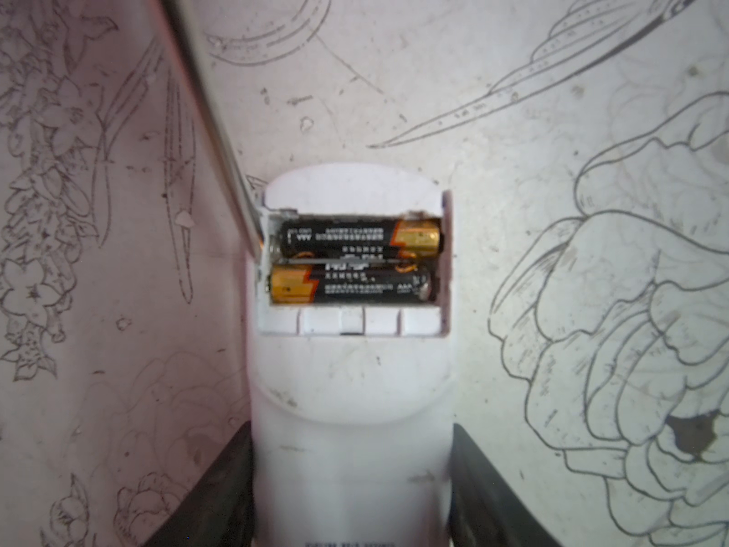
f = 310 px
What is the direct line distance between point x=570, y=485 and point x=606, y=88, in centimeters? approx 11.5 centimeters
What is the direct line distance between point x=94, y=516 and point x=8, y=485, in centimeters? approx 3.0 centimeters
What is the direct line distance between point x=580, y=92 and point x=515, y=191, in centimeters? approx 3.4 centimeters
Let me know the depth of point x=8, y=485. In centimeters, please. It's 9.7 centimeters away.
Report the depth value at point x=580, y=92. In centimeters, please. It's 9.5 centimeters away.
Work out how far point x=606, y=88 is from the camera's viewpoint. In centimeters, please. 9.5 centimeters from the camera.
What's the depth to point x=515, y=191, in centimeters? Somewhere near 9.6 centimeters.
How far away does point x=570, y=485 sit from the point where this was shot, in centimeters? The camera is 10.1 centimeters from point x=570, y=485.
